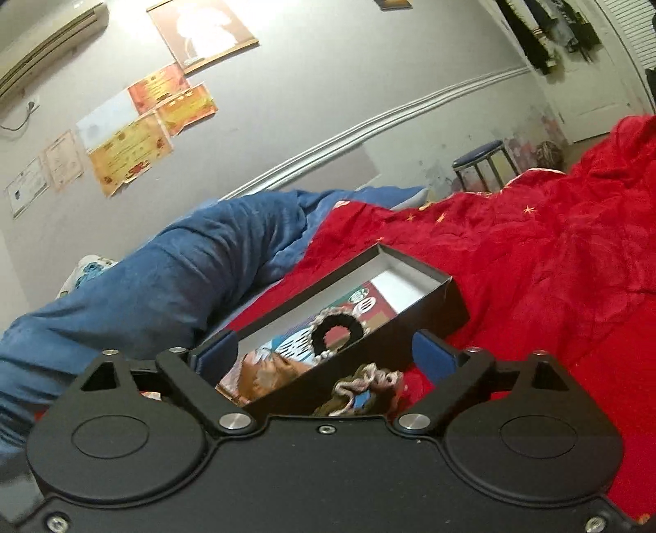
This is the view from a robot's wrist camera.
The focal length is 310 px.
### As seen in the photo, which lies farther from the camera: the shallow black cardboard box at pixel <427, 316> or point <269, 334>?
It would be point <269, 334>.

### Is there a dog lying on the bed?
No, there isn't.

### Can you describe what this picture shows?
A gripper is in front of an open box holding hair ties and other small items, set among blue and red bedding in a room with certificates and papers on the wall.

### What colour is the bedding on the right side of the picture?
It is bright red.

